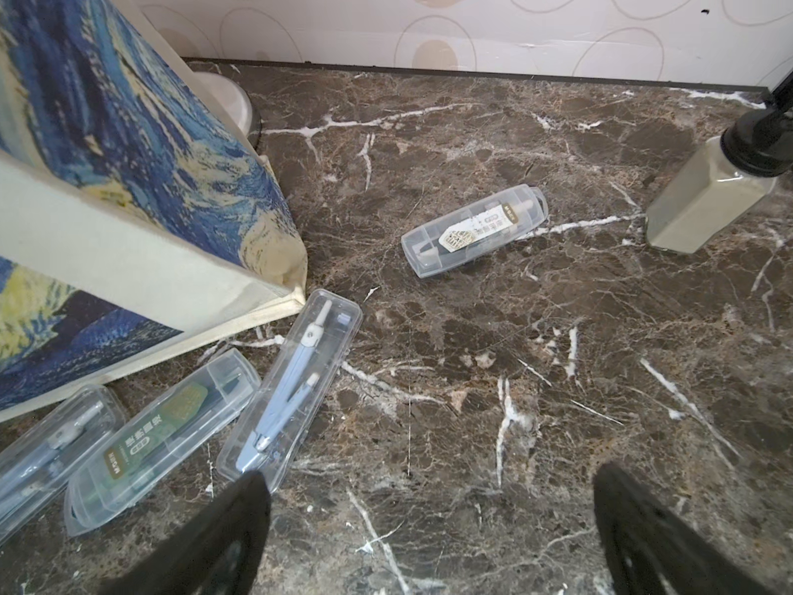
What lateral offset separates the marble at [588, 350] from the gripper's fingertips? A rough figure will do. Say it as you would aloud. thirteen centimetres right
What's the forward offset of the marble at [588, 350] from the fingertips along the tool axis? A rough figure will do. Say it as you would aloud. sixteen centimetres
